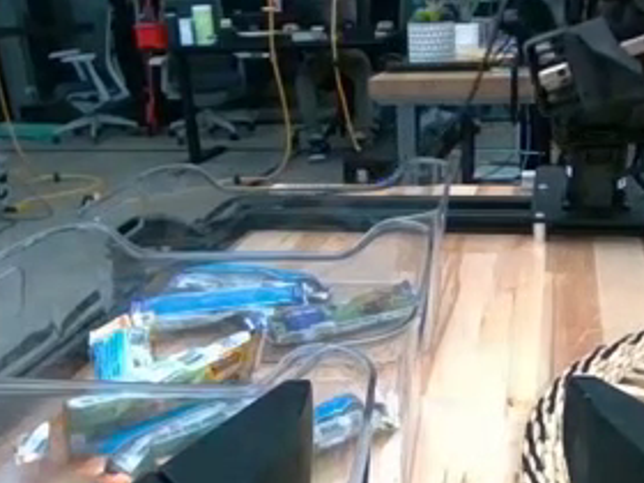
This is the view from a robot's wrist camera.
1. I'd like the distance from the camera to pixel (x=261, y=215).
About 82.3 centimeters
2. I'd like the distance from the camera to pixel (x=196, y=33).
About 427.3 centimeters
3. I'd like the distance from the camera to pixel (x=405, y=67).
About 214.8 centimeters
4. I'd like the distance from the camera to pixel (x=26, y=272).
About 46.6 centimeters
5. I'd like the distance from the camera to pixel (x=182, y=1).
About 429.3 centimeters
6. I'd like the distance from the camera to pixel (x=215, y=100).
About 491.6 centimeters
